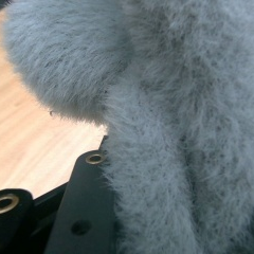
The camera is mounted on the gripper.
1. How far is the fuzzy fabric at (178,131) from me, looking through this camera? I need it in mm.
63 mm.
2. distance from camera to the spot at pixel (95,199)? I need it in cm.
6.2 cm.
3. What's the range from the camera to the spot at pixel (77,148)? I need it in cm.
30.2 cm.
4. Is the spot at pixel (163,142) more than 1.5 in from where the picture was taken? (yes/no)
Yes.
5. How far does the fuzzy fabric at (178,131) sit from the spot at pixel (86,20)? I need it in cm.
4.5 cm.
